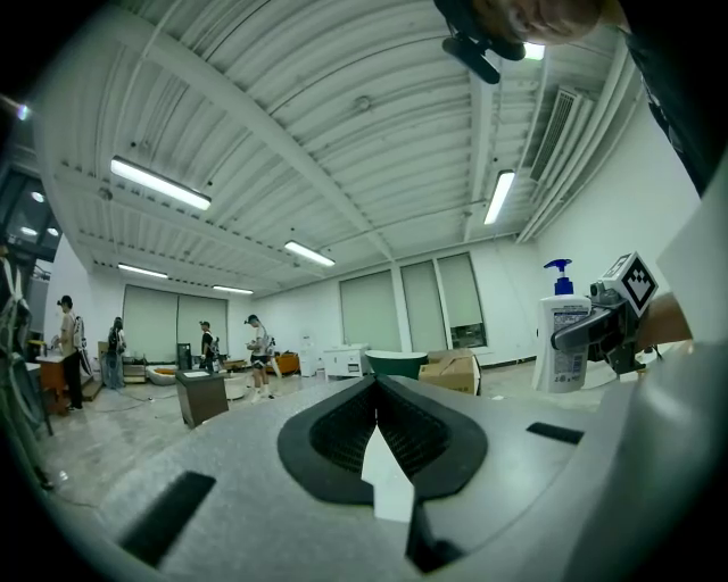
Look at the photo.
**Question:** Is pixel x=316, y=238 less than 6.8 metres away from where the picture was taken?
Options: Yes | No
**Answer:** Yes

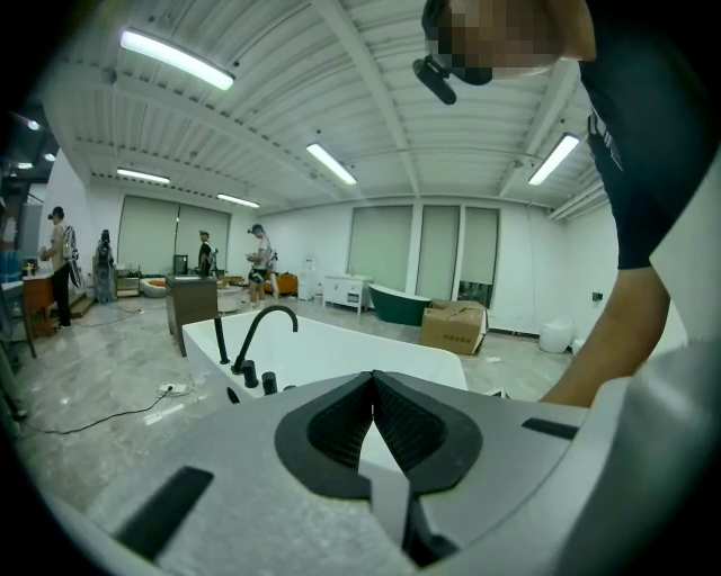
**Question:** Is pixel x=439, y=251 less than 2 metres away from where the picture was taken?
Options: Yes | No
**Answer:** No

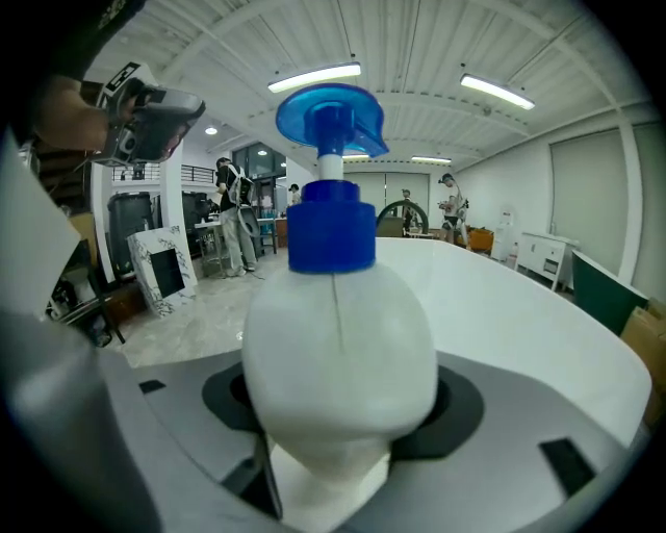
**Question:** Is pixel x=388, y=126 less than 2 metres away from where the picture was taken?
Options: Yes | No
**Answer:** No

